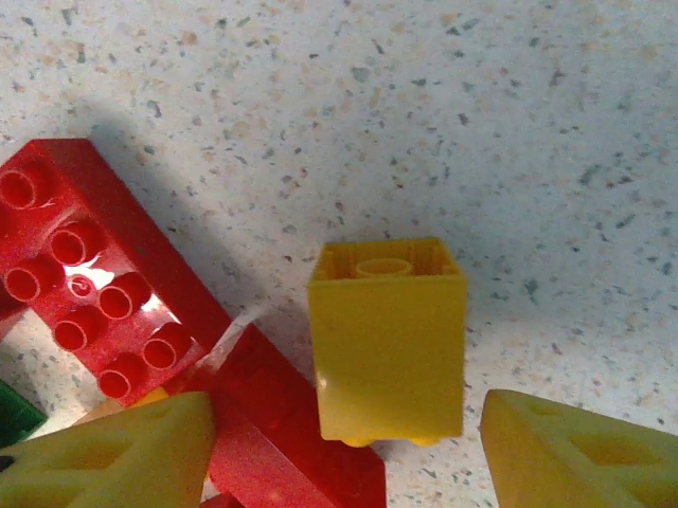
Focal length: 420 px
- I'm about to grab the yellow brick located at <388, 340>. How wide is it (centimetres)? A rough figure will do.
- 3 centimetres
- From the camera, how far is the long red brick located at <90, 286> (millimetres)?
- 100 millimetres
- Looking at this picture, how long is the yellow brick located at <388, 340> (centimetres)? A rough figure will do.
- 5 centimetres
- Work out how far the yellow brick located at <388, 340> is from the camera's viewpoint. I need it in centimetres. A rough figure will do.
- 9 centimetres
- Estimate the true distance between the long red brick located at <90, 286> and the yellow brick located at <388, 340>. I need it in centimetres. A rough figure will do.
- 7 centimetres
